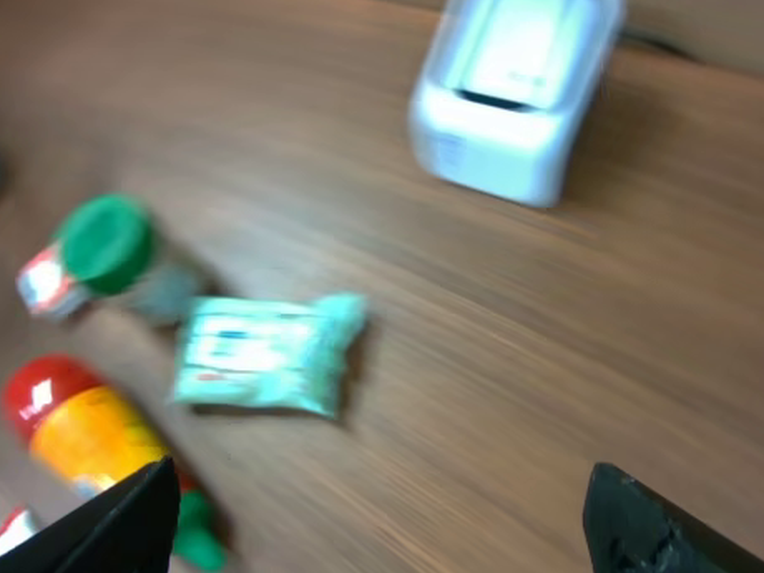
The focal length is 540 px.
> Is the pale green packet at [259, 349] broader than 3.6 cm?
Yes.
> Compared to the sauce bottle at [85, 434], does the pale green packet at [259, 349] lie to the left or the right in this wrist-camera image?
Right.
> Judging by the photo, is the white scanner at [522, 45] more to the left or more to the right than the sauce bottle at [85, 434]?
Right.
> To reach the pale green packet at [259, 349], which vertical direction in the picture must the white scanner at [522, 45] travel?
Down.
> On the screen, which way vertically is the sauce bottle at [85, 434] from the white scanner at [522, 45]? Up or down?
Down.
